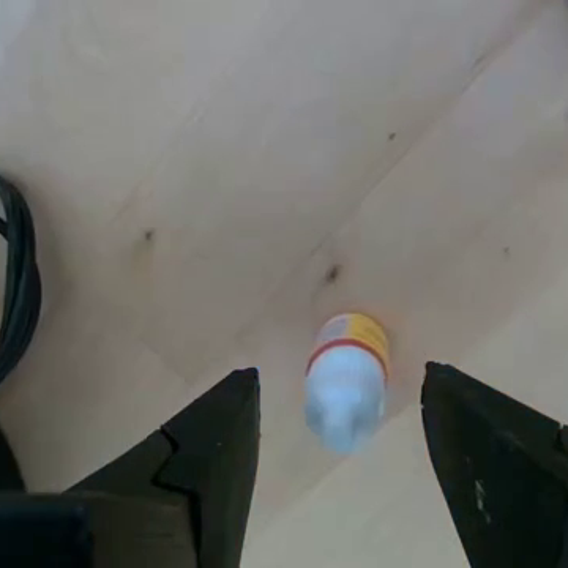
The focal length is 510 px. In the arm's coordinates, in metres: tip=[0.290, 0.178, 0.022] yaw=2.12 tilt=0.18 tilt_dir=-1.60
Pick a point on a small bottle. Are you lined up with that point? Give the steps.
Small bottle: at (346, 368)
Spot straight below the gripper: (337, 378)
Gap right in the picture ≈ 0.003 m
Gap up in the picture ≈ 0.004 m
Picture right, in the arm's axes = (cos(yaw), sin(yaw)) = (cos(2.12), sin(2.12)) = (-0.522, 0.853)
Picture up, in the arm's axes = (-sin(yaw), cos(yaw)) = (-0.853, -0.522)
Move = gap right × picture right + gap up × picture up = 0.003 × (-0.522, 0.853) + 0.004 × (-0.853, -0.522) = (-0.005, 0.000) m
Goal = tip + move = (0.290, 0.178) + (-0.005, 0.000) = (0.285, 0.178) m
Distance to move = √((-0.005)² + 0.000²) = 0.005 m
Lined up (within 0.02 m)? 0.005 < 0.02, so yes
